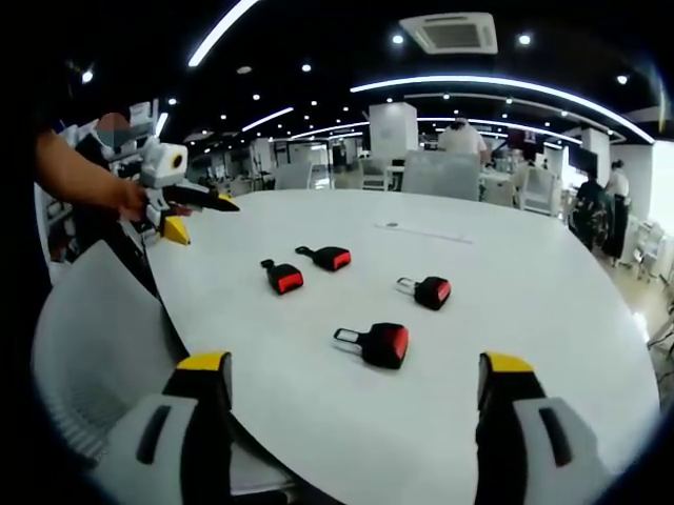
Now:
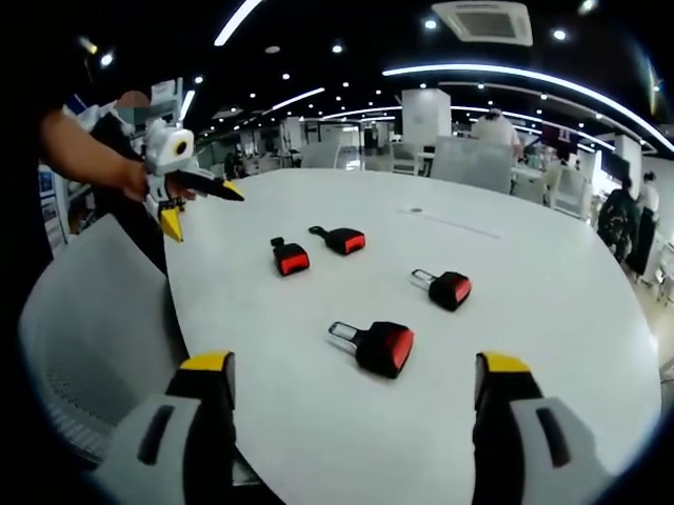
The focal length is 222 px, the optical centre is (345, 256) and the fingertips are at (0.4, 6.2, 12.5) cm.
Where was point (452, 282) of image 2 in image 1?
[434, 285]
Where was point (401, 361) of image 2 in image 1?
[402, 355]
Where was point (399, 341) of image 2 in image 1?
[397, 338]
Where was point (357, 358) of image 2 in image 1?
[363, 356]
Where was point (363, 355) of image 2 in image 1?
[368, 353]
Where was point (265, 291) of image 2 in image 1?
[265, 310]
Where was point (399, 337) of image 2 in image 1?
[397, 334]
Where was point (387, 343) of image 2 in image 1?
[387, 341]
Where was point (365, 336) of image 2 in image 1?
[367, 337]
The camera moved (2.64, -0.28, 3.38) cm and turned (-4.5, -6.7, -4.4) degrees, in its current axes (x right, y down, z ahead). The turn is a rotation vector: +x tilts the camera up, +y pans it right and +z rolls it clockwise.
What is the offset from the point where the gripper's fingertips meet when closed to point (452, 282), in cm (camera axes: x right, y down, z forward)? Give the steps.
In image 1: (434, 285)
Lens distortion: too large to triangulate
Estimated depth ≈ 25.4 cm
Right of the camera ≈ 13.4 cm
Down from the camera ≈ 3.2 cm
From the fingertips = (right, down, depth) - fingertips = (13.4, 3.2, 25.4) - (0.4, 6.2, 12.5) = (13.0, -3.0, 12.9) cm
Between the fingers? no
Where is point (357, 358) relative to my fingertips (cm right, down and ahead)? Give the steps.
In image 1: (363, 356)
Lens distortion: small
Without the rotation = (363, 356) rotated by (4.5, 6.7, 4.4) degrees = (381, 339)
Disparity in x = 381 - 357 = 24 px
Pixels from centre = 381 - 345 = 36 px
Depth = (focal length * move right - pixels from centre * move ahead) / disparity = (222 * 2.64 - 36 * 3.38) / 24 = (586.08 - 121.68) / 24 = 464.4 / 24 = 19.3 cm
Right of the camera ≈ 1.2 cm
Down from the camera ≈ 9.6 cm
From the fingertips = (right, down, depth) - fingertips = (1.2, 9.6, 19.3) - (0.4, 6.2, 12.5) = (0.8, 3.4, 6.8) cm
Between the fingers? no
